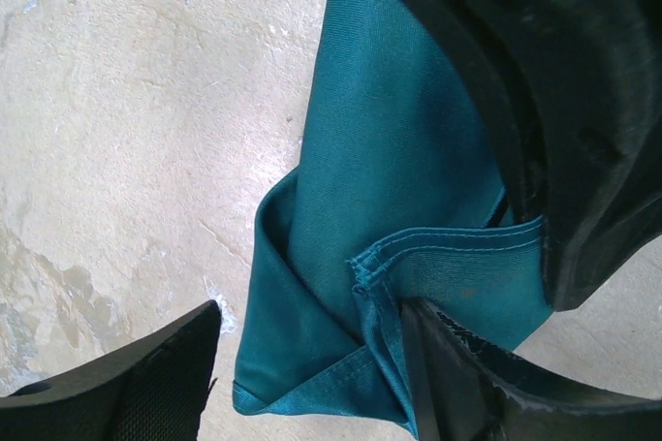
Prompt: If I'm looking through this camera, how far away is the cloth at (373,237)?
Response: approximately 146 mm

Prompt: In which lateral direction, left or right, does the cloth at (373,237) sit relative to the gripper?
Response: right

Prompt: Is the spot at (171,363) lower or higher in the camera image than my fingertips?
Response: lower

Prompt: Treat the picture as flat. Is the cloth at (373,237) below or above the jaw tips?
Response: above

